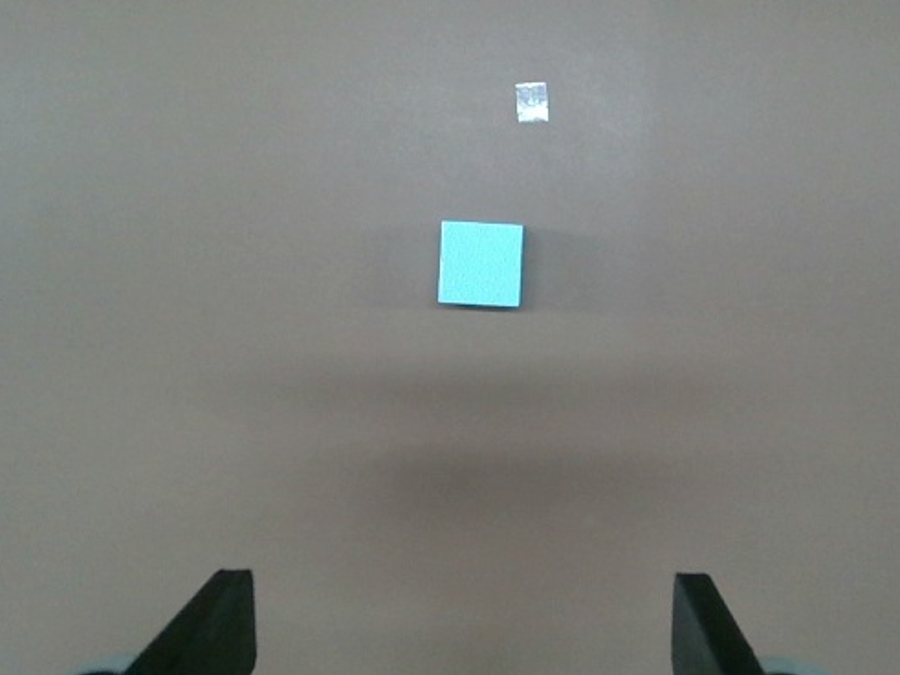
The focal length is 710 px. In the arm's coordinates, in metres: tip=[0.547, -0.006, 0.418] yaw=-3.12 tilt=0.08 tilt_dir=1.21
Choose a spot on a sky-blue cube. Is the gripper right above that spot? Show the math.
Sky-blue cube: pixel (479, 254)
Spot straight below the gripper: (514, 309)
Gap right in the picture ≈ -0.024 m
Gap up in the picture ≈ 0.051 m
Picture right, in the arm's axes = (cos(yaw), sin(yaw)) = (cos(-3.12), sin(-3.12)) = (-1.000, -0.022)
Picture up, in the arm's axes = (-sin(yaw), cos(yaw)) = (0.022, -1.000)
Move = gap right · picture right + gap up · picture up = -0.024 · (-1.000, -0.022) + 0.051 · (0.022, -1.000) = (0.025, -0.050) m
Goal = tip + move = (0.547, -0.006) + (0.025, -0.050) = (0.572, -0.056) m
Distance to move = √(0.025² + (-0.050)²) = 0.056 m
Lined up (within 0.02 m)? 0.056 ≥ 0.02, so no
